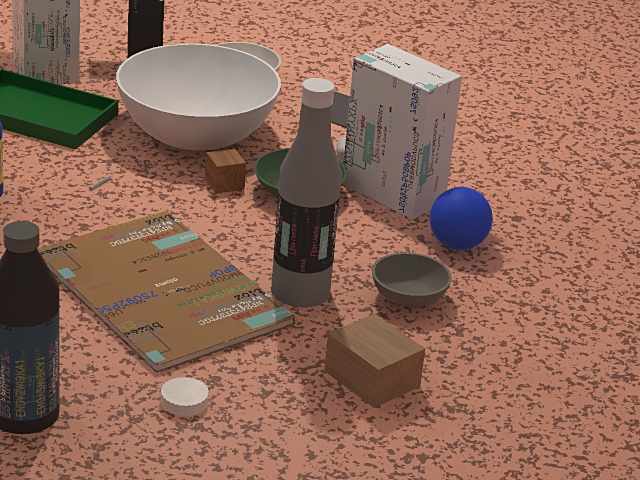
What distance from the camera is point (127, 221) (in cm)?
183.1

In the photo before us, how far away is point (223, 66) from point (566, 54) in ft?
1.631

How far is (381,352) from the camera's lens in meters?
1.584

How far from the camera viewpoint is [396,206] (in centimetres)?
189.0

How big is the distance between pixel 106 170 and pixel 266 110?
0.191m

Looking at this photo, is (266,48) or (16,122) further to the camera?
(266,48)

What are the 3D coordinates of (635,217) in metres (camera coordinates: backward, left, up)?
(-1.924, -0.351, 0.025)

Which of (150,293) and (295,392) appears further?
(150,293)

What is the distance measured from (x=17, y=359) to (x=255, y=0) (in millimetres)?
999

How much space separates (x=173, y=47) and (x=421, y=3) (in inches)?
18.78

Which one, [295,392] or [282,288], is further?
[282,288]

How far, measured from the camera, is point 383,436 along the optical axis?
5.078 ft

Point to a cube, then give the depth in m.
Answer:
[225,170], 1.885 m

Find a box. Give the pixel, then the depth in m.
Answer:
(400,129), 1.846 m

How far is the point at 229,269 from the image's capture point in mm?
1749

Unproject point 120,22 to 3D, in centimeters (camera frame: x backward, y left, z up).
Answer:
(-226.0, 26.1, 28.5)

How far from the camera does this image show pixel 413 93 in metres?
1.815

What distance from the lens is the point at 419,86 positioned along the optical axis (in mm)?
1808

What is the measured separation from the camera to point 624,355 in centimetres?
168.8
